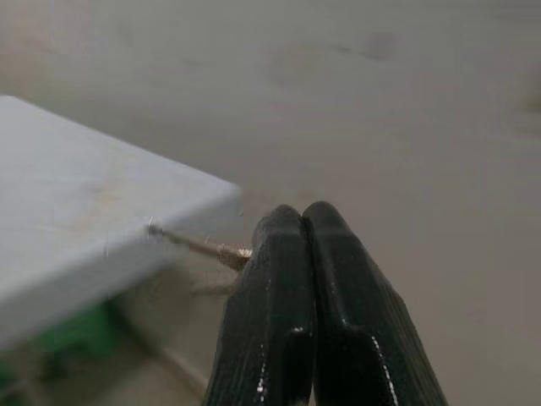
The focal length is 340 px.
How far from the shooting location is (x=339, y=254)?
6.8 centimetres

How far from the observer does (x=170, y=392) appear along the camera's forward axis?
0.917m

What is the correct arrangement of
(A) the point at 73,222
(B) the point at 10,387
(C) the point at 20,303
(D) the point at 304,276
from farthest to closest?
(B) the point at 10,387, (A) the point at 73,222, (C) the point at 20,303, (D) the point at 304,276

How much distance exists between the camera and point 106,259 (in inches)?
10.66

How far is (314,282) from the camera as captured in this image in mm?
66

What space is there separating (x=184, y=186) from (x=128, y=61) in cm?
53.1

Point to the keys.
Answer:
[207,247]

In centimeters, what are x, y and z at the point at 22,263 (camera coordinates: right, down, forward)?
(-19.2, 5.1, 26.2)

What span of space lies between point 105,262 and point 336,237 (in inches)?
9.67

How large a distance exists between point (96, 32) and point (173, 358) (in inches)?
31.89

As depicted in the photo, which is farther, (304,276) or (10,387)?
(10,387)

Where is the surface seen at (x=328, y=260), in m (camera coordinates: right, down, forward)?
(0.011, 0.012, 0.067)

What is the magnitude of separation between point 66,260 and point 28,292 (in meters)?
0.035

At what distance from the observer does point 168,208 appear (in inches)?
13.70

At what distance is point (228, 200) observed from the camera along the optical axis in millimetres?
372

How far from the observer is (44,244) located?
28.4 cm

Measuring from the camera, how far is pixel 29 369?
775 mm
